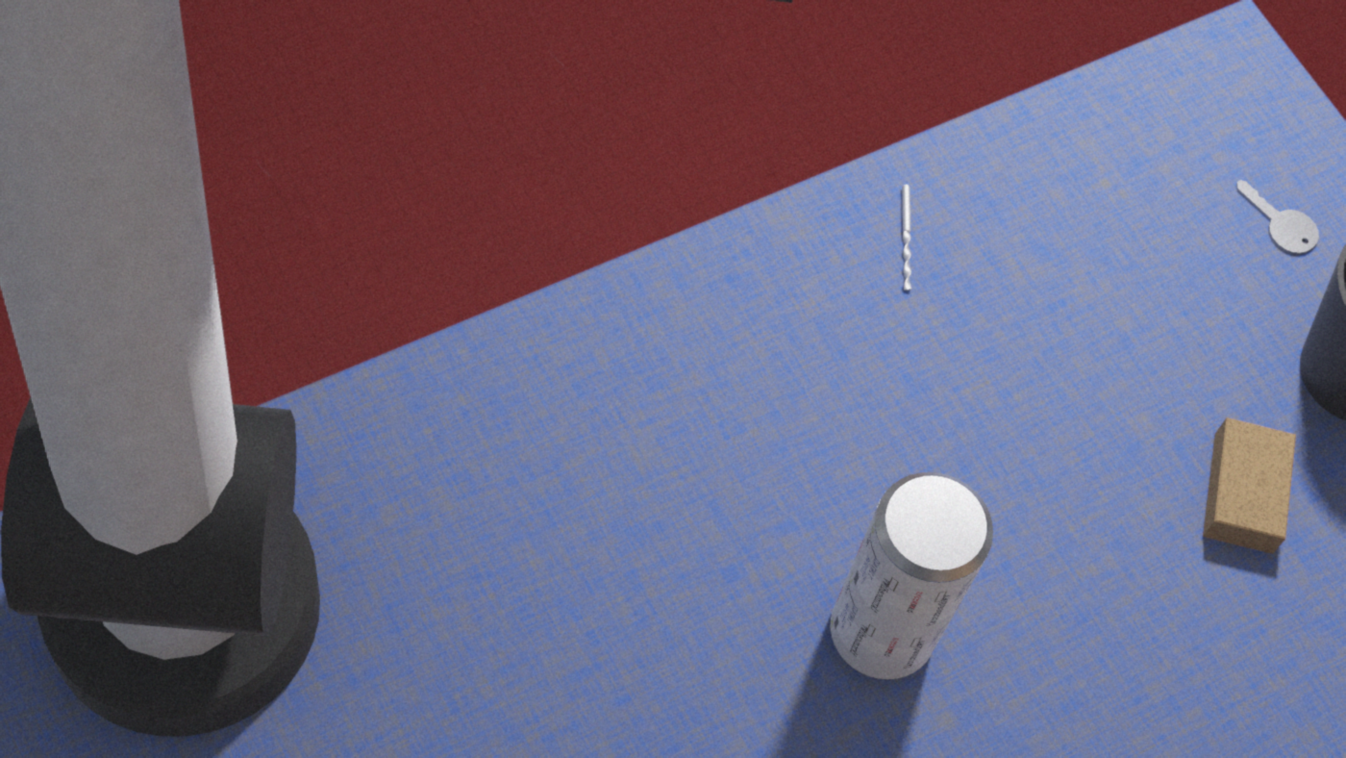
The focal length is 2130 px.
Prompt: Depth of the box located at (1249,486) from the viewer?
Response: Approximately 43.0 in.

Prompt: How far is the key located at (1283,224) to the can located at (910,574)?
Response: Approximately 15.4 in.

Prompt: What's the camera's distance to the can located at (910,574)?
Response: Approximately 36.7 in.

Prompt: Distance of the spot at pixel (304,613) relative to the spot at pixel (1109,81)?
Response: Approximately 22.0 in.

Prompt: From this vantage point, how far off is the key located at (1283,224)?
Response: Approximately 46.9 in.

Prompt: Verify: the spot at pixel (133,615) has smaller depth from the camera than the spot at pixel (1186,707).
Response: Yes.

